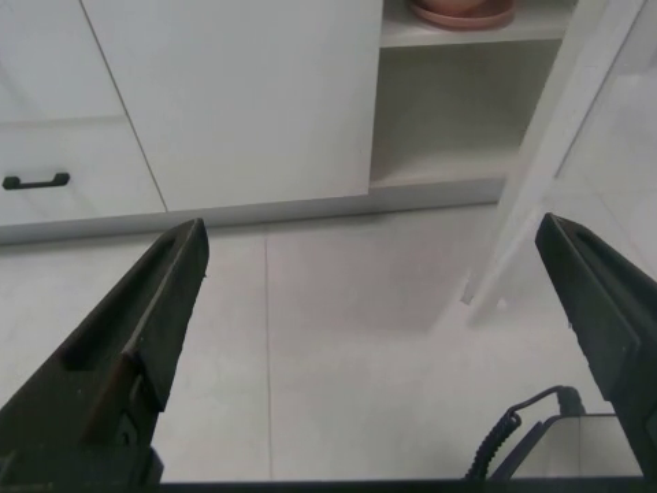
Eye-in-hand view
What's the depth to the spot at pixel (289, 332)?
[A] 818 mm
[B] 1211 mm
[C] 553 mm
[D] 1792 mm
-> [A]
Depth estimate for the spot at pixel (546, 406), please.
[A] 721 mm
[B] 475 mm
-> [A]
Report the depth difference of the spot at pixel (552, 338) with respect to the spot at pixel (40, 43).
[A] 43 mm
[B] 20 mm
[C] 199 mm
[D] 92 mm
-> [C]
